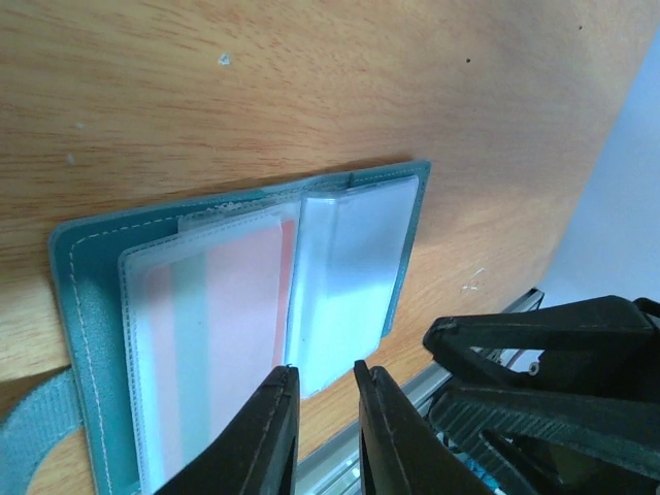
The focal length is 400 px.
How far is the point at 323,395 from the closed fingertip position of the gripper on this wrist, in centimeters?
13.6

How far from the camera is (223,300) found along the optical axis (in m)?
0.120

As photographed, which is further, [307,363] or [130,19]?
[307,363]

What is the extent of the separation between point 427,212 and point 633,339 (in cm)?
11.1

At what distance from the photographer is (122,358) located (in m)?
0.106

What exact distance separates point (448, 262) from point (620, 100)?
447 millimetres

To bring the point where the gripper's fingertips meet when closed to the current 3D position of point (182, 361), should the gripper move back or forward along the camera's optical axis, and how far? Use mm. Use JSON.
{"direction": "forward", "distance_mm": 21}

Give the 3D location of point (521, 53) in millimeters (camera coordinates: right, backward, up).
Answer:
(115, -236, 113)

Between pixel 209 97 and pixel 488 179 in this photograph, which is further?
pixel 488 179

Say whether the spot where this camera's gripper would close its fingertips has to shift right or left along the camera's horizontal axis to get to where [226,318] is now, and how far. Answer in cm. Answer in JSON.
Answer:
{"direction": "left", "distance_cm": 3.1}

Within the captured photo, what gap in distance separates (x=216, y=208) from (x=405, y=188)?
0.300ft

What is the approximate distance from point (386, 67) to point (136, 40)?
0.093m

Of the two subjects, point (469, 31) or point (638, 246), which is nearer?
point (469, 31)

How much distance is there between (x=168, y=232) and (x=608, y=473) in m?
0.150

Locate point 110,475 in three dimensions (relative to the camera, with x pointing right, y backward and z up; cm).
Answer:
(-6.6, -12.2, -7.1)

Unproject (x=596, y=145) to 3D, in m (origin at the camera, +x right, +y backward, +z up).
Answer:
(0.365, -0.541, 0.133)

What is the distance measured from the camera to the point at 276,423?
72 mm

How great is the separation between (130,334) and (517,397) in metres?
0.109

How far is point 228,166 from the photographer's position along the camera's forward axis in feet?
0.381

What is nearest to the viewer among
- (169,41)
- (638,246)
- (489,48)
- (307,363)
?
(169,41)

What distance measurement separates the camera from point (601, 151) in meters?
0.596

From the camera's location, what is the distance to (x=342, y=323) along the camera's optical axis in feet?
0.592

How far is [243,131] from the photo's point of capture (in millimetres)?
115

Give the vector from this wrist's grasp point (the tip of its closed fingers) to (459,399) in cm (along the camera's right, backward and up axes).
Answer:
(3.9, -2.3, -1.2)

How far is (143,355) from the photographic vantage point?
0.346ft

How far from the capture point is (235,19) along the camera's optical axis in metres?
0.100

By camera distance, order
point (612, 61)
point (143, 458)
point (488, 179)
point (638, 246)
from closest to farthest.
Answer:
point (143, 458), point (488, 179), point (612, 61), point (638, 246)
